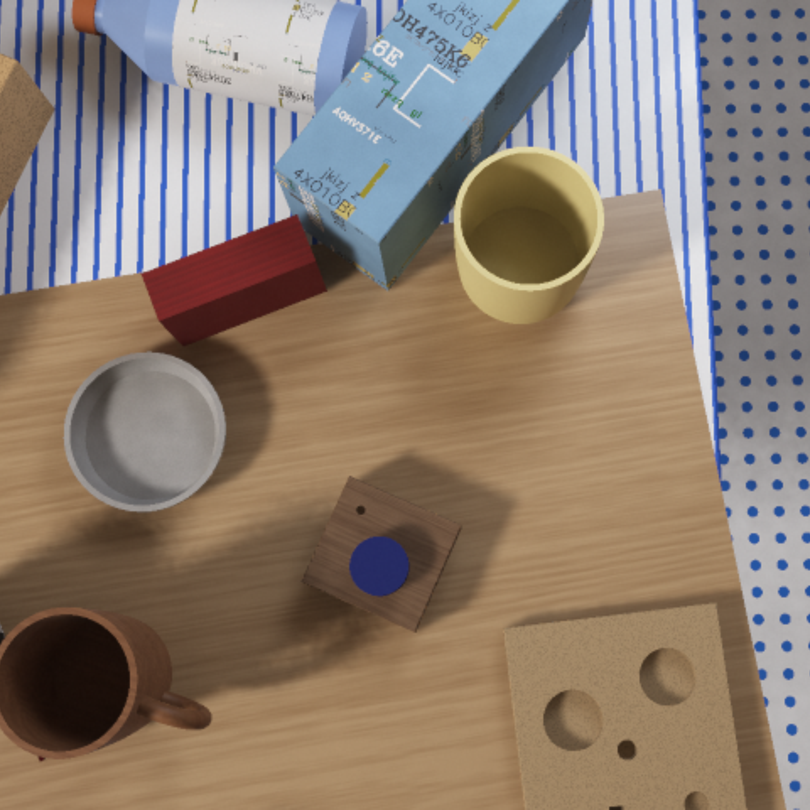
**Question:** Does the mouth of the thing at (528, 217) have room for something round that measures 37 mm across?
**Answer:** yes

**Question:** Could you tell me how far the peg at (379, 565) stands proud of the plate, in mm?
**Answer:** approximately 12 mm

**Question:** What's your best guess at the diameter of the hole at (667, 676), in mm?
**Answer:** approximately 32 mm

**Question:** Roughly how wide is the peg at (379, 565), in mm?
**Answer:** approximately 33 mm

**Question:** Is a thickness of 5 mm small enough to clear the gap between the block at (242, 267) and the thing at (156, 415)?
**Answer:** yes

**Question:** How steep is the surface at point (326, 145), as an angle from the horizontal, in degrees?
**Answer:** approximately 0 deg

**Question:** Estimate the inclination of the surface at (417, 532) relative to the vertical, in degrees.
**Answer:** approximately 90 deg

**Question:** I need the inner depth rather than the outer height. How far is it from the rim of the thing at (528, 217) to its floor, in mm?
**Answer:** approximately 86 mm

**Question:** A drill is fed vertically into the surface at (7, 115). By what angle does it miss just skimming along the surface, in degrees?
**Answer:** approximately 0 deg

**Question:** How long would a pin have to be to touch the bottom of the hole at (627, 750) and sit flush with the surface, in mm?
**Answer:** approximately 8 mm

